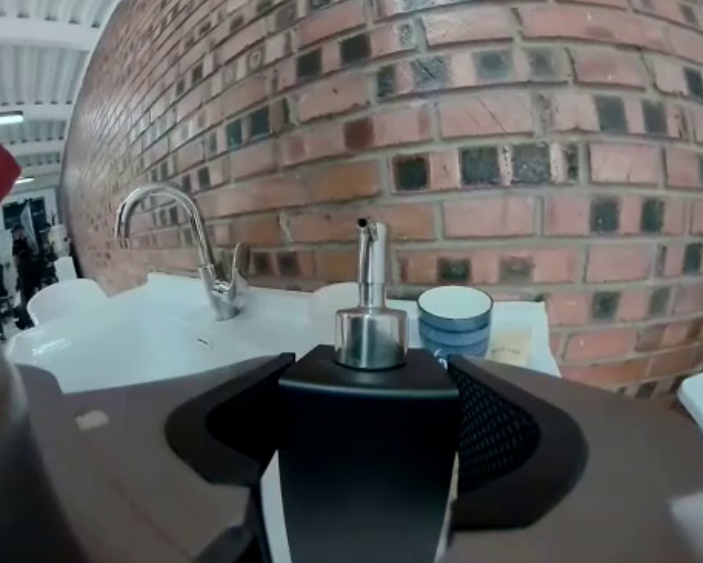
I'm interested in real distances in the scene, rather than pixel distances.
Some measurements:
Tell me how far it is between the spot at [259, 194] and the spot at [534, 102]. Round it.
Roughly 43 centimeters.

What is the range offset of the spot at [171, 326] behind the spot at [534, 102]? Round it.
Roughly 28 centimeters.

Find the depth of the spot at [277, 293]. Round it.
Roughly 43 centimeters.

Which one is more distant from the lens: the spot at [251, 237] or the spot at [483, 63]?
The spot at [251, 237].

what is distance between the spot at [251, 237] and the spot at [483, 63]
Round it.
Roughly 46 centimeters.

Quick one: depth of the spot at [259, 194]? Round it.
Roughly 38 centimeters.

